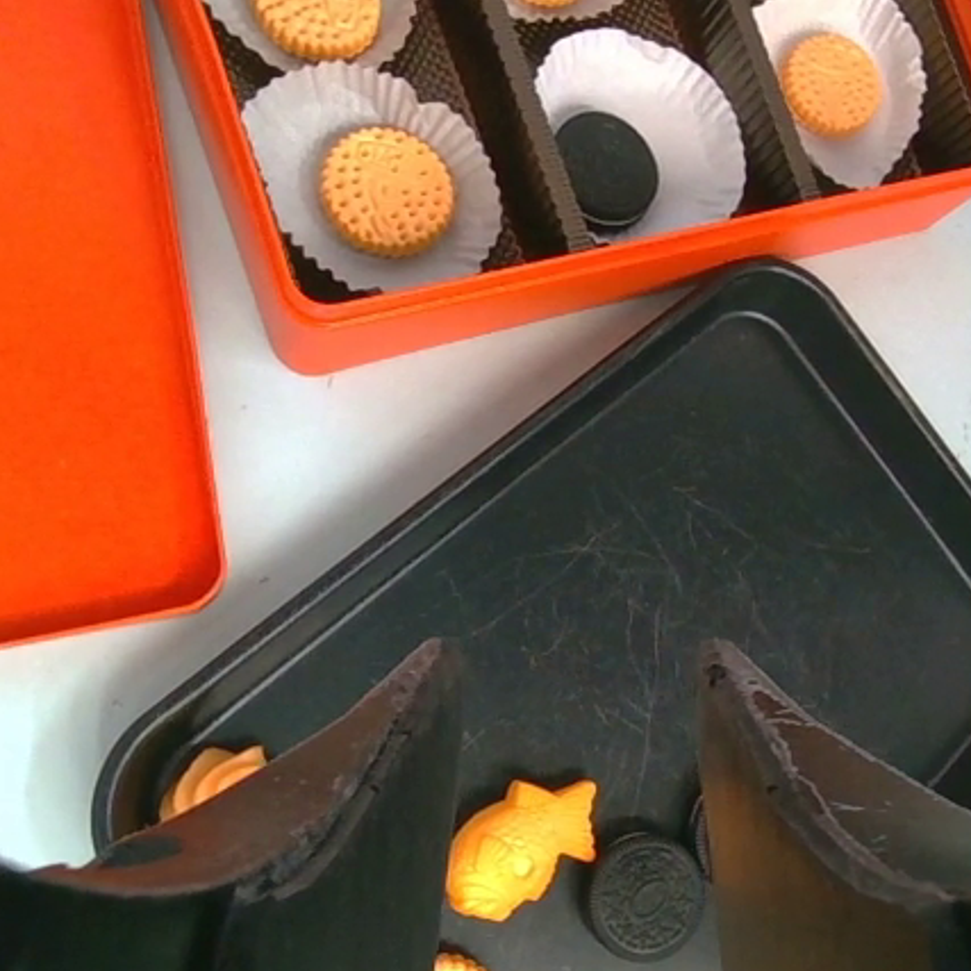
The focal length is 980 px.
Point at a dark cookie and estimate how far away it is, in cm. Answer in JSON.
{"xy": [642, 894], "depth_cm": 35.2}
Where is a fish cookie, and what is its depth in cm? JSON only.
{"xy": [521, 847], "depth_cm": 33.7}
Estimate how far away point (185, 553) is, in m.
0.327
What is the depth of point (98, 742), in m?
0.312
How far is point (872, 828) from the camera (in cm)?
7.7
